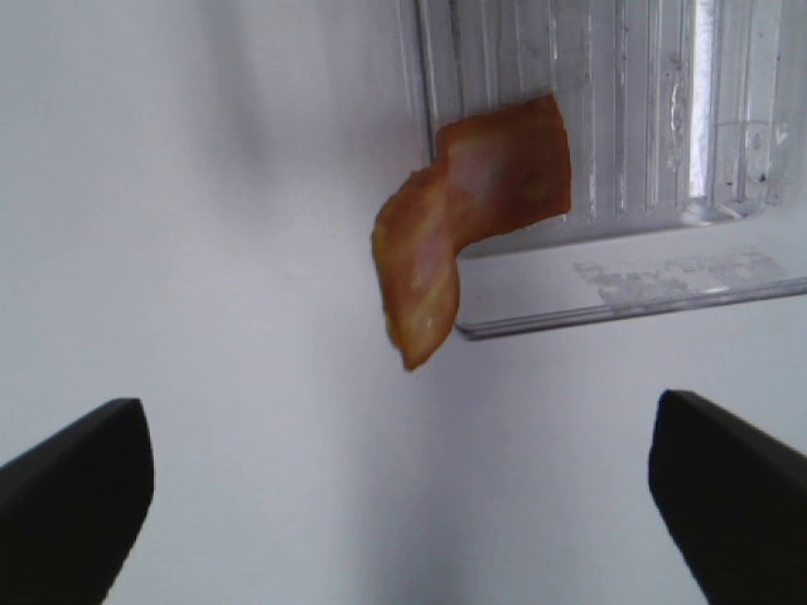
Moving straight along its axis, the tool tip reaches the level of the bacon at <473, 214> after 11 cm.
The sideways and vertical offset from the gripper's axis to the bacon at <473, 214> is 3 cm right and 1 cm up.
